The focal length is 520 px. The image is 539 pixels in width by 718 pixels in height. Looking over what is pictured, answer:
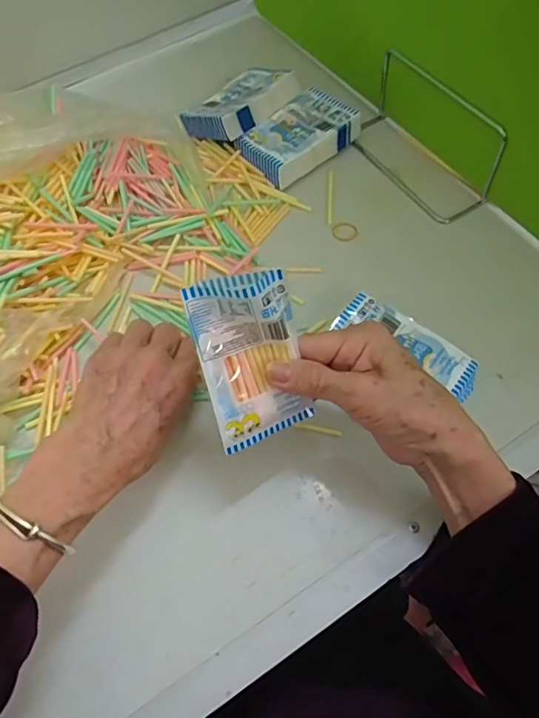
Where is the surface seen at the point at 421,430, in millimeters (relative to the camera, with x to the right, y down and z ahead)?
(82, 39, 284)

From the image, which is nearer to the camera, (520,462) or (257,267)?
(520,462)

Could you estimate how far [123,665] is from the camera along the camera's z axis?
0.33m

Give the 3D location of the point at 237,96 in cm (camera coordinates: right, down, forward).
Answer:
(-3.2, -26.1, 52.2)

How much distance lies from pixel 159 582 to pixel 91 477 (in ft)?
0.32

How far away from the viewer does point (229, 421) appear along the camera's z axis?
0.31m

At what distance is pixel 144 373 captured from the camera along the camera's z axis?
1.078 feet

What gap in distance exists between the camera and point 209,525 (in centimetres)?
35.3

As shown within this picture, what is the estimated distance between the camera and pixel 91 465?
29.9cm

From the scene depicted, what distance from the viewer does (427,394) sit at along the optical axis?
285mm

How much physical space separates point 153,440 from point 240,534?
0.09m

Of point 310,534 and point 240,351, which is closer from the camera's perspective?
point 240,351

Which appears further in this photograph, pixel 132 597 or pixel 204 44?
pixel 204 44

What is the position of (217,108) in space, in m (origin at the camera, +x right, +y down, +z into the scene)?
(-0.051, -0.245, 0.514)

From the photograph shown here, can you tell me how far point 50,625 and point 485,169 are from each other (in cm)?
47.6

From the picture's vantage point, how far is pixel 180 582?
1.124ft

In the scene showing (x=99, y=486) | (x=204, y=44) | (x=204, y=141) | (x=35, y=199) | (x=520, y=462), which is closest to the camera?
(x=99, y=486)

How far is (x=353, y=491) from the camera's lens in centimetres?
36.5

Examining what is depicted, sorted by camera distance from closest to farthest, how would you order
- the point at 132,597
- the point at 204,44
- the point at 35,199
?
the point at 132,597
the point at 35,199
the point at 204,44

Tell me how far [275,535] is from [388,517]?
77 millimetres

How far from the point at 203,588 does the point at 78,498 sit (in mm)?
108

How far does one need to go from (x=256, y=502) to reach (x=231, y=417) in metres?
0.08

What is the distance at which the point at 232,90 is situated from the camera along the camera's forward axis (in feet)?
1.75
